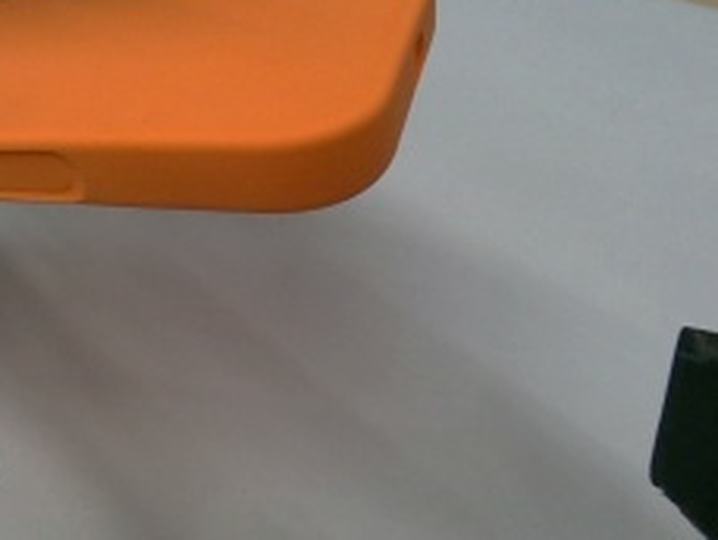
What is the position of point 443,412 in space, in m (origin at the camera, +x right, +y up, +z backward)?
(0.020, -0.036, -0.174)

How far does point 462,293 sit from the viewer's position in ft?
0.671

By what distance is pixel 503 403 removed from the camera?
0.582 ft

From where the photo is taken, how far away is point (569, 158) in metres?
0.253

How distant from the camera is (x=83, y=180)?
9.2 cm

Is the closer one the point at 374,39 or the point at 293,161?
the point at 293,161

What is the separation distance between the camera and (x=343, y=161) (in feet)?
0.295

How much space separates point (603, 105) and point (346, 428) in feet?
0.584

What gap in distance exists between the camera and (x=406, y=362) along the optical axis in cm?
18.5

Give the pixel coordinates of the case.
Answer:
(139, 64)

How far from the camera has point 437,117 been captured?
0.889ft

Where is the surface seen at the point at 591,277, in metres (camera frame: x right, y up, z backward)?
(0.066, -0.003, -0.211)

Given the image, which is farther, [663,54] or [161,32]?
[663,54]

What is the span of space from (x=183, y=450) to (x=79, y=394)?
0.035 m

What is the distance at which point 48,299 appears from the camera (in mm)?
196

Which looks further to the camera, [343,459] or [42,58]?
[343,459]

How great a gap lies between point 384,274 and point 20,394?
0.110 meters

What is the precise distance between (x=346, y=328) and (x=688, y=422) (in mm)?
112
